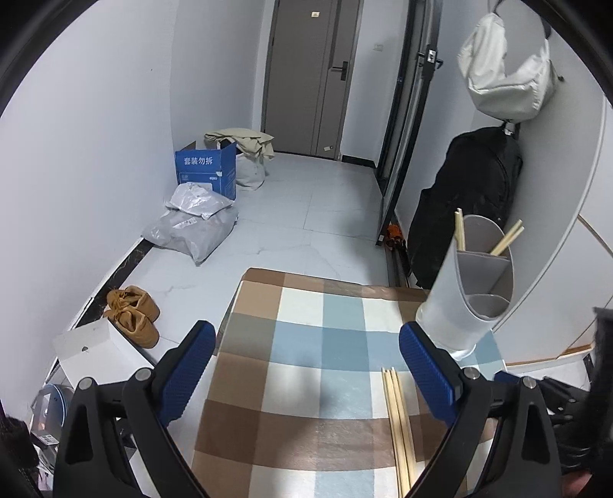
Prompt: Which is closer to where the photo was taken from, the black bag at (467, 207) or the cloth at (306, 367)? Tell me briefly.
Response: Going with the cloth.

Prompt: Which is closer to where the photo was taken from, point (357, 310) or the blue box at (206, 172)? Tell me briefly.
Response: Going with point (357, 310).

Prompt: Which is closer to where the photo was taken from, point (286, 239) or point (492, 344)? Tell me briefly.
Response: Going with point (492, 344).

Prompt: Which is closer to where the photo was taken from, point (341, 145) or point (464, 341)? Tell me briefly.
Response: Going with point (464, 341).

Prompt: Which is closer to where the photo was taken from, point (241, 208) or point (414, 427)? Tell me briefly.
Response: Going with point (414, 427).

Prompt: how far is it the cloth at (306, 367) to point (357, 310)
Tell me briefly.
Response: That's roughly 11.8 cm.

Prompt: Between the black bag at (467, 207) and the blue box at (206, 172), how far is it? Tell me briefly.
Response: Close to 110.6 cm.

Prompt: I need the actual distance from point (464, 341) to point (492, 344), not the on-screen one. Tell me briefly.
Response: Approximately 12.6 cm.

